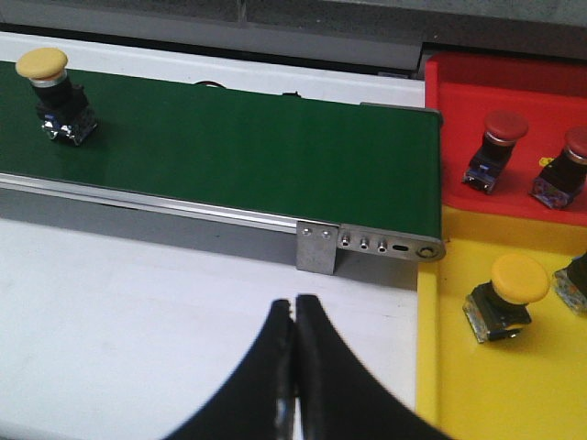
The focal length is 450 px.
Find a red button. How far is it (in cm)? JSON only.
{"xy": [508, 126], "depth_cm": 40.2}
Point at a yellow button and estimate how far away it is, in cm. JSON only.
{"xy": [518, 277], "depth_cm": 30.5}
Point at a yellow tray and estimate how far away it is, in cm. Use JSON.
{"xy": [518, 389], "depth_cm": 33.2}
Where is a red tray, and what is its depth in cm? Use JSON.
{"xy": [468, 86], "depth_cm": 56.4}
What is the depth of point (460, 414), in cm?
32.1
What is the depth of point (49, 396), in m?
0.334
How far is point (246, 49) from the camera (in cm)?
60.9
